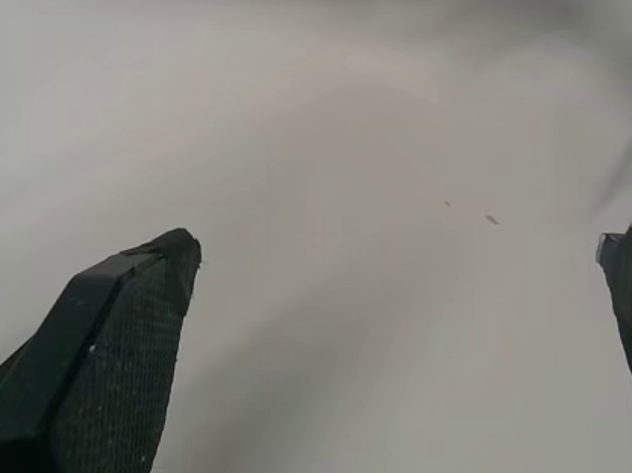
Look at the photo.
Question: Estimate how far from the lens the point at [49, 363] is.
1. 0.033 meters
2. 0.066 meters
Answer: 2

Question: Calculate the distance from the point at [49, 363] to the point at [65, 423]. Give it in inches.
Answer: 0.3 inches

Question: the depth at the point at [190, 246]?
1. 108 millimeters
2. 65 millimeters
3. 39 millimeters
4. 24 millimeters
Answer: 1

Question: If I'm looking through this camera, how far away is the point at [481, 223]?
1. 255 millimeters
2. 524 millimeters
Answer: 1

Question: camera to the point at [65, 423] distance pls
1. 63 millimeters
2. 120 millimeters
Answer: 1

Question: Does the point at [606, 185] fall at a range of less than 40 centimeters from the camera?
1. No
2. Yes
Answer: 2

